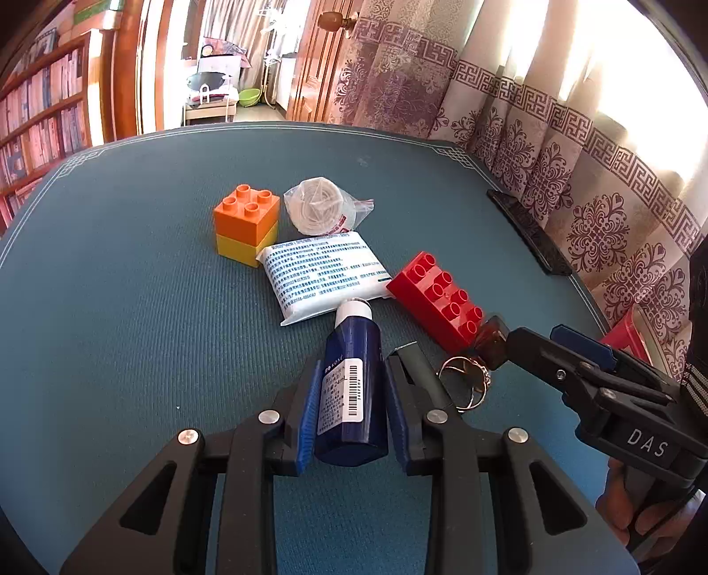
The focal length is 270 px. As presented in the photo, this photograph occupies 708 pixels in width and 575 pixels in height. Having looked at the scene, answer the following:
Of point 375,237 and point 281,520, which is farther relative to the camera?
point 375,237

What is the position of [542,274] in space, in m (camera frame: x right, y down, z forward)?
(0.232, -0.027, 0.269)

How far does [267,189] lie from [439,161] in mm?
304

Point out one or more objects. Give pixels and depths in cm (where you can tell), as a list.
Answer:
- bagged white roll (319, 205): 16.2 cm
- red brick (442, 301): 16.2 cm
- white printed packet (322, 274): 15.7 cm
- white cap (354, 309): 14.3 cm
- orange-on-yellow brick (248, 225): 14.6 cm
- gold ring (466, 380)

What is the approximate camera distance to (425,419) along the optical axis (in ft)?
0.247

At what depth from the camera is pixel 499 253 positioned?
0.863 feet

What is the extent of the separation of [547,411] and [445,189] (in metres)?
0.285

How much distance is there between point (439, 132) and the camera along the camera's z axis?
0.458 meters

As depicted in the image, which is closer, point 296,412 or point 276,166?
point 296,412

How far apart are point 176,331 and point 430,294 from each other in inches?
5.94

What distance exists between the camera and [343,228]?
0.601 ft

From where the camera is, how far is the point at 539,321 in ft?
0.703

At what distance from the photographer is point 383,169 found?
31.1 centimetres

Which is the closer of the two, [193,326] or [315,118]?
[193,326]

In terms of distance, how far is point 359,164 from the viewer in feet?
0.997

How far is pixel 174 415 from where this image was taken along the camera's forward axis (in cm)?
10.5

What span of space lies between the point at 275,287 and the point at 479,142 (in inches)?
20.41

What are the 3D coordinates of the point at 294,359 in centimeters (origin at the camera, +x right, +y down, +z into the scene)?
(-3.0, 3.4, 14.2)
